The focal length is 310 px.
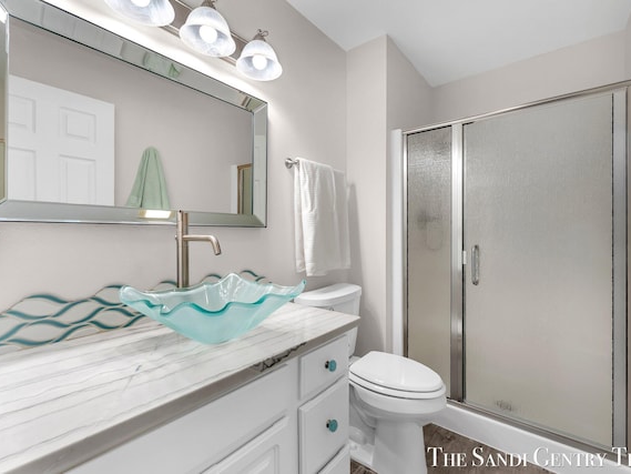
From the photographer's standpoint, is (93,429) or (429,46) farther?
(429,46)

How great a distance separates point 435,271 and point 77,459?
5.84ft

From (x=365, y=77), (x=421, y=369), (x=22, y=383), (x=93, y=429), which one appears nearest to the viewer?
(x=93, y=429)

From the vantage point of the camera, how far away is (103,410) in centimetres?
52

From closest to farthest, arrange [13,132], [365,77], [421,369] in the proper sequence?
[13,132]
[421,369]
[365,77]

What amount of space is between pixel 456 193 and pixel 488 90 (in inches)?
44.7

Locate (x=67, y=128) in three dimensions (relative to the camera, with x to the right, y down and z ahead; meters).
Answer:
(-0.69, -0.30, 0.88)

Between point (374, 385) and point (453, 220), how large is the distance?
1.03 meters

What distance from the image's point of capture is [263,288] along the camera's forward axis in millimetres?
1058

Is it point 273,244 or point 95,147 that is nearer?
point 95,147

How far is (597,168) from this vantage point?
138 centimetres

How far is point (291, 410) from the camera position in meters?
0.80

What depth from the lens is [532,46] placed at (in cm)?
199

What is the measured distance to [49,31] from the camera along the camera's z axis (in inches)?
33.9

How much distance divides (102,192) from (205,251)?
39 cm

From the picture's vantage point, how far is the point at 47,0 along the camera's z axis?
0.85 meters

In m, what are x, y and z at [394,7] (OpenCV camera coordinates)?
(0.44, -1.26, 1.67)

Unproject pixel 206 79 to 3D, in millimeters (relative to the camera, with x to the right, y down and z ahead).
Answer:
(-422, -616, 1217)

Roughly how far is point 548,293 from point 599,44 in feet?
5.48

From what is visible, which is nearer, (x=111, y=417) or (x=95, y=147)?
(x=111, y=417)

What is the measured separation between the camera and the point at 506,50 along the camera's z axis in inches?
80.3

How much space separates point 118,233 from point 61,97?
0.40 metres

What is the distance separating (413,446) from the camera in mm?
1333
